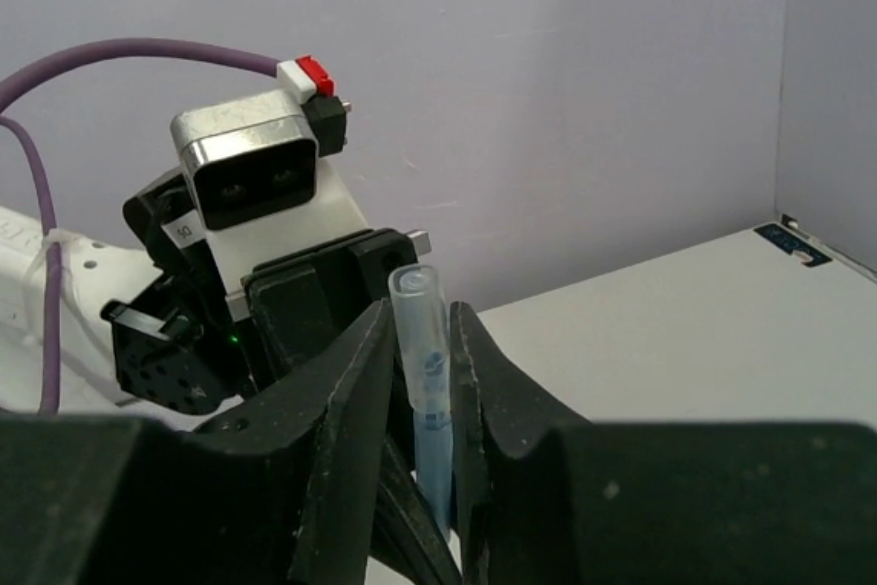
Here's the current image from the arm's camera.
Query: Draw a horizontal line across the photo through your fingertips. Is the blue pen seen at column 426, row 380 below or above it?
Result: Below
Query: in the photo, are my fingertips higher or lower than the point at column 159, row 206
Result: Lower
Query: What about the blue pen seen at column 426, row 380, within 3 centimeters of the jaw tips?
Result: Yep
